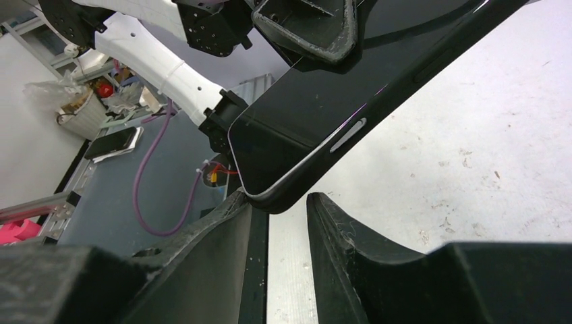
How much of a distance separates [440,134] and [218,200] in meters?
0.407

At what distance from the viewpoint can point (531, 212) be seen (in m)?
0.363

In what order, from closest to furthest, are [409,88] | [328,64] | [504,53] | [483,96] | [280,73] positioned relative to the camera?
[409,88] → [328,64] → [483,96] → [504,53] → [280,73]

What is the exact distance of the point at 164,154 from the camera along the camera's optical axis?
72.0 cm

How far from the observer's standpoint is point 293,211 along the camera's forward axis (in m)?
0.488

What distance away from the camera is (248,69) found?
78.0 centimetres

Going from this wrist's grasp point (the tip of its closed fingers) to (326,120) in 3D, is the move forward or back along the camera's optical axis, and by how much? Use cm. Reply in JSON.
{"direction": "back", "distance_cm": 2.1}

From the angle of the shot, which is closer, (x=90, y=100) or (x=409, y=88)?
(x=409, y=88)

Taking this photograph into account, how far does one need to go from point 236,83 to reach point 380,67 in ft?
2.392

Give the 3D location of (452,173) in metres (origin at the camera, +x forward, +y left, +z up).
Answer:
(0.431, -0.251, -0.018)

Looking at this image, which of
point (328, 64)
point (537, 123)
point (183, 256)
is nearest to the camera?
point (183, 256)

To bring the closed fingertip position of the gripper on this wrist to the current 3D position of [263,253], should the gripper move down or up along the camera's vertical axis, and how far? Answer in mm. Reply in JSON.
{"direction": "down", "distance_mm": 125}

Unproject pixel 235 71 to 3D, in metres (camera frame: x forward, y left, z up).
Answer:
(0.785, 0.129, 0.242)

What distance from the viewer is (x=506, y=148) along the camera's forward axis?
0.426 m

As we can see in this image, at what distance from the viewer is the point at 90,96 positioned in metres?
2.441

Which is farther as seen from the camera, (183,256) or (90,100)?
(90,100)

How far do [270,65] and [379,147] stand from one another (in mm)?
402

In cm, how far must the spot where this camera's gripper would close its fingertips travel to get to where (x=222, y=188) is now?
44.1

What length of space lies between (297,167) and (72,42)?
476 millimetres

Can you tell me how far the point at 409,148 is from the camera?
19.14 inches

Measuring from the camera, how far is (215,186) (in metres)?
0.582

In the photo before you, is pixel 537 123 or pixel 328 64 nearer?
pixel 328 64

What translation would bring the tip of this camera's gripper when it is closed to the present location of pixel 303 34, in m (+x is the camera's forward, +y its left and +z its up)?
(0.012, -0.014, 0.088)

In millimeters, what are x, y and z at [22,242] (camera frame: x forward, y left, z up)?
(668, 603, -187)

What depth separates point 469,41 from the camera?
11.3 centimetres

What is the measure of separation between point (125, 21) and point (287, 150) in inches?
16.71

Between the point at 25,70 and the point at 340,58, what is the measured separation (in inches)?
118.23
